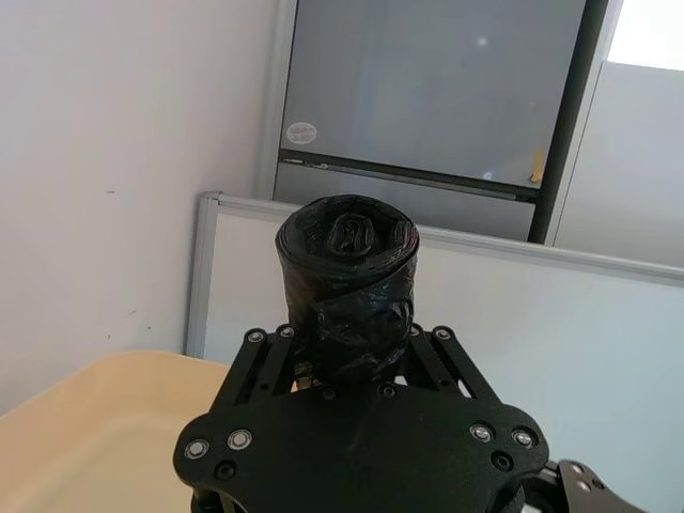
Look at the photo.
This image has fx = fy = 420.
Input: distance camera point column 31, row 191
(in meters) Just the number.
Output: 0.374
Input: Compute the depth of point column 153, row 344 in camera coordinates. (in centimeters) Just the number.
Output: 63.0
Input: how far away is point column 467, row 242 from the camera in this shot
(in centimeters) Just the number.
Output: 63.3
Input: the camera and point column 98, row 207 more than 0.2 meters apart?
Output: Yes.
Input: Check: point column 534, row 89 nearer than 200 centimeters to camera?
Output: Yes.
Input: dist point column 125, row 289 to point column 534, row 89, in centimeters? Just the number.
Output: 81.5
